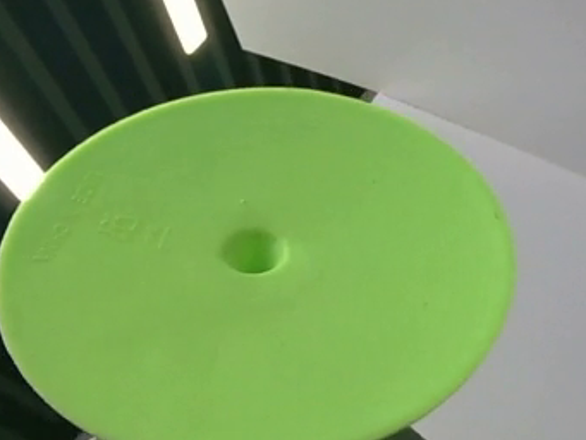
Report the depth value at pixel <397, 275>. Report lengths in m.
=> Around 0.092 m.
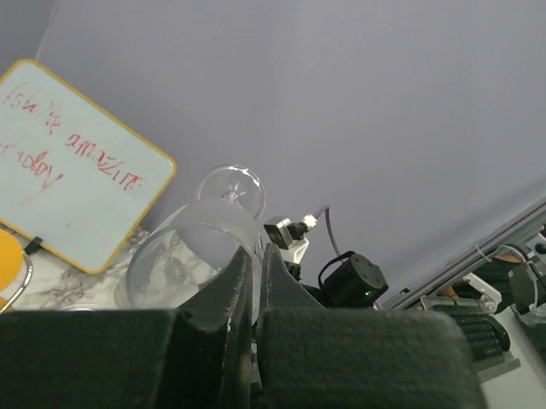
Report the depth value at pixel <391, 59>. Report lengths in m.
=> Around 0.618 m.
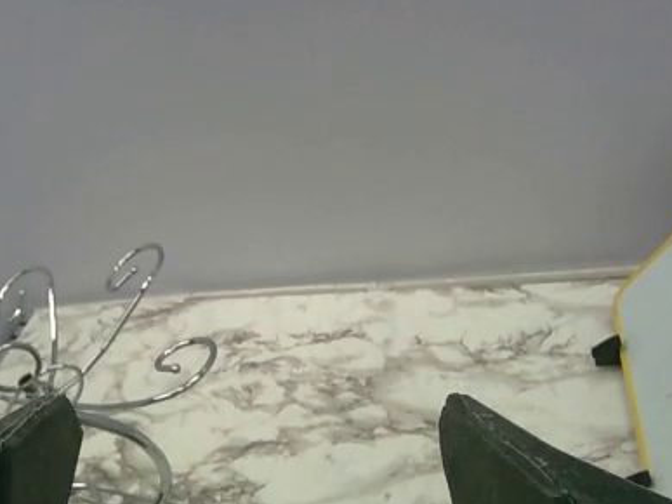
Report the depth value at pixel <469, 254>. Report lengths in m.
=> Around 0.837 m.
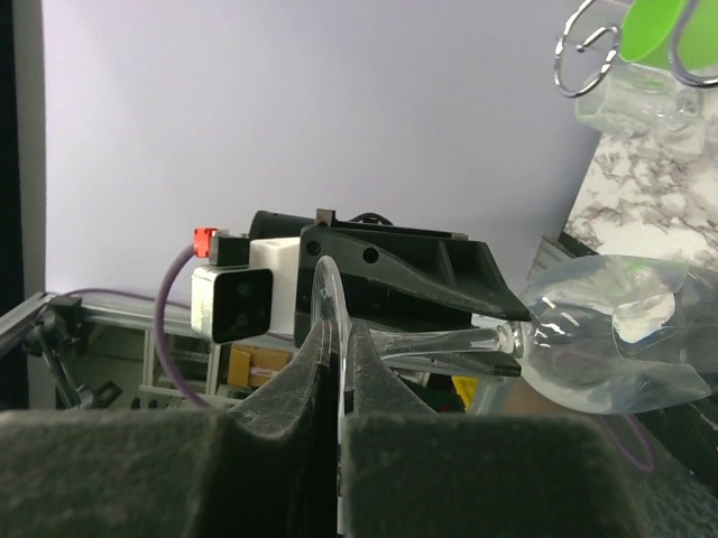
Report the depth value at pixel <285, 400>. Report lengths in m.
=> Around 0.079 m.
